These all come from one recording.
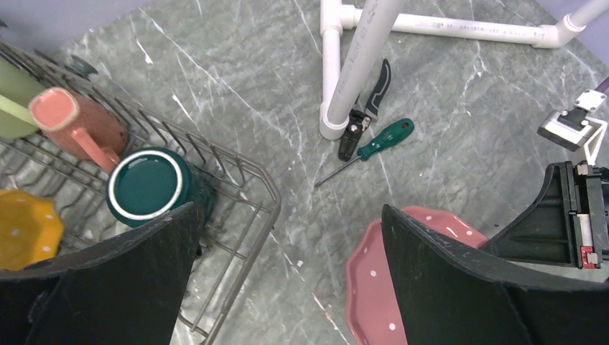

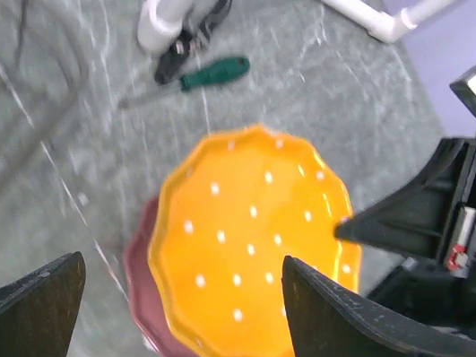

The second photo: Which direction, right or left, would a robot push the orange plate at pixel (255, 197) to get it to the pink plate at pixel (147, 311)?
left

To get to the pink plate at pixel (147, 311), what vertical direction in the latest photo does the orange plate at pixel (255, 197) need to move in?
down

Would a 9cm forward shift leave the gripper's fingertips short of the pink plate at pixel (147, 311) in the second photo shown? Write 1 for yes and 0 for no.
0

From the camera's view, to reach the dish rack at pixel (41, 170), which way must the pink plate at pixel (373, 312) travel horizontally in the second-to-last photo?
left

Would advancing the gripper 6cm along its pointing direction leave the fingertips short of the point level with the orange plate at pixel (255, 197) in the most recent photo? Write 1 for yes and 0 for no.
1

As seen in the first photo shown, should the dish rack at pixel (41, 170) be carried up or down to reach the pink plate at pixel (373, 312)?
down

